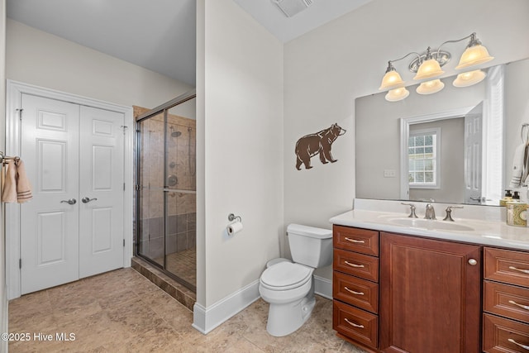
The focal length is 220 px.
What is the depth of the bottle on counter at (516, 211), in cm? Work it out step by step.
Opposite edges: (517, 200), (517, 226)
True size ≈ 15.5 cm
Size in the image = 226 - 200 = 26 px
Distance from the camera = focal length × true size / size in the image = 220 × 15.5 / 26 = 131.2 cm
